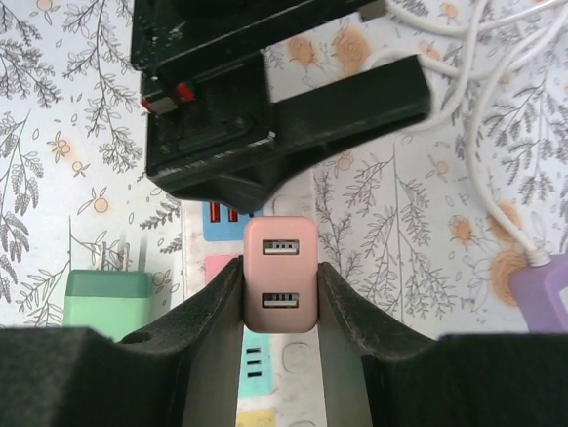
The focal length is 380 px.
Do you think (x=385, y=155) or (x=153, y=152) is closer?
(x=153, y=152)

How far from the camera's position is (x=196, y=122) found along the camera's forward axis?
139 mm

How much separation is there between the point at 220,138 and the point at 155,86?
0.030m

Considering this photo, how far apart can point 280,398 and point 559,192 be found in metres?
0.272

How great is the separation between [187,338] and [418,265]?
22.6 cm

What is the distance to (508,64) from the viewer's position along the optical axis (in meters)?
0.286

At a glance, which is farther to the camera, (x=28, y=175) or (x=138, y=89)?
(x=138, y=89)

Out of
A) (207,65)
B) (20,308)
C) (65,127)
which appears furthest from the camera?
(65,127)

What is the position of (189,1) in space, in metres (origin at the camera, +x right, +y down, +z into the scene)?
(-0.031, -0.070, 0.127)

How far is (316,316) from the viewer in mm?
100

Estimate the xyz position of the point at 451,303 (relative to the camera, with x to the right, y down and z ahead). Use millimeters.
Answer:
(119, 64, 269)

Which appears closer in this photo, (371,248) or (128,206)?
(128,206)

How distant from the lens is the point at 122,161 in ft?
0.786

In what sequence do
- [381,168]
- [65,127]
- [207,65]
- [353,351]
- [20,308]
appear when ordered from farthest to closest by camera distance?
[381,168] → [65,127] → [20,308] → [207,65] → [353,351]

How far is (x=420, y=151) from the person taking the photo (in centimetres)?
28.5

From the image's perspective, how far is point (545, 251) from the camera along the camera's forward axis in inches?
10.77

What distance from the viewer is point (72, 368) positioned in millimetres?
33

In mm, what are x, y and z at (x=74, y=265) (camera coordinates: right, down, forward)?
(-123, 30, 224)

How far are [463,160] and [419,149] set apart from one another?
0.037 m

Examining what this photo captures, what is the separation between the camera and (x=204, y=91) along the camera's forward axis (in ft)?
0.472

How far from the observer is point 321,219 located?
260 mm

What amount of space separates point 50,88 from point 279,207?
162 millimetres

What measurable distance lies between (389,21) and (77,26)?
8.81 inches
